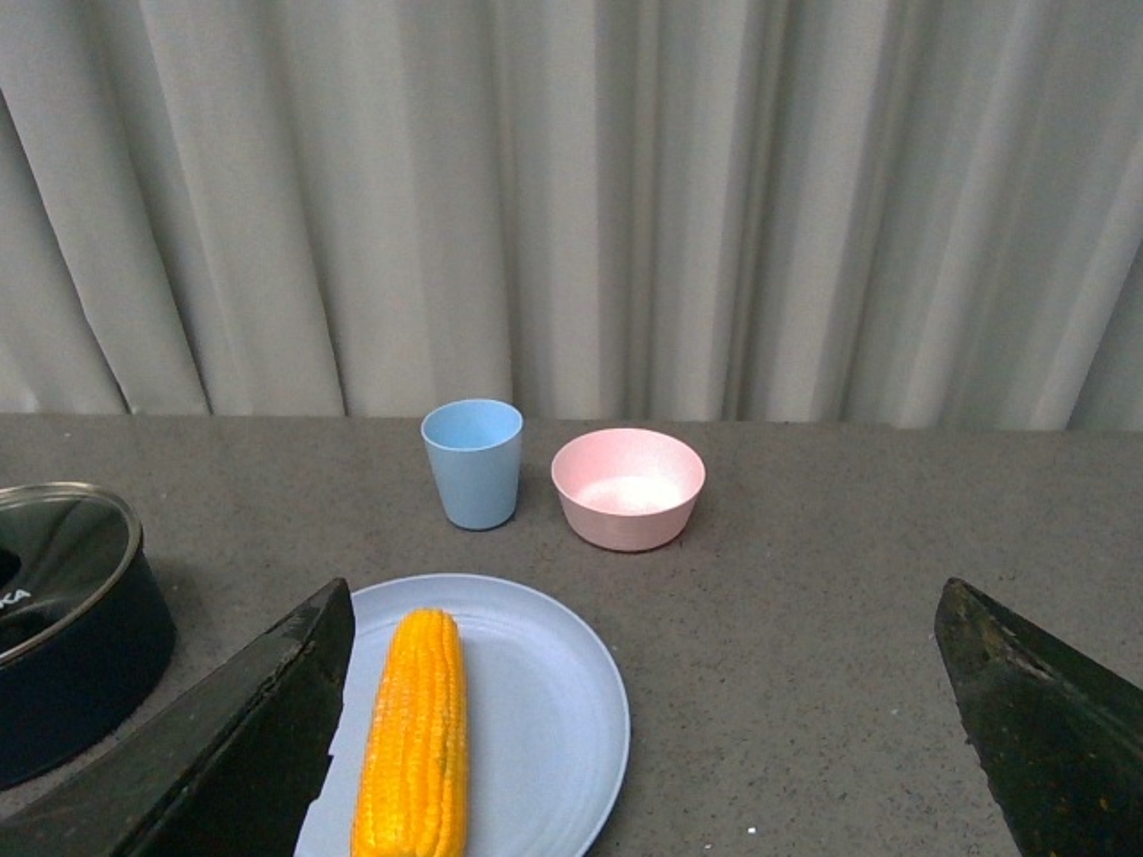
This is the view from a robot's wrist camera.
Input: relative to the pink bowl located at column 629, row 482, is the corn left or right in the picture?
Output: left
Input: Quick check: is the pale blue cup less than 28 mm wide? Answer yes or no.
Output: no
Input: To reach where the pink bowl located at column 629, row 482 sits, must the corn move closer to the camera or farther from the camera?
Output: farther
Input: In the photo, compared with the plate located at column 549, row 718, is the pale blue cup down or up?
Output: up
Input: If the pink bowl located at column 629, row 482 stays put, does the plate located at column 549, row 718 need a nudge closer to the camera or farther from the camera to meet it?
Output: farther
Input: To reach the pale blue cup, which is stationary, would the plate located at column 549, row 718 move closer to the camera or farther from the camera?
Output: farther
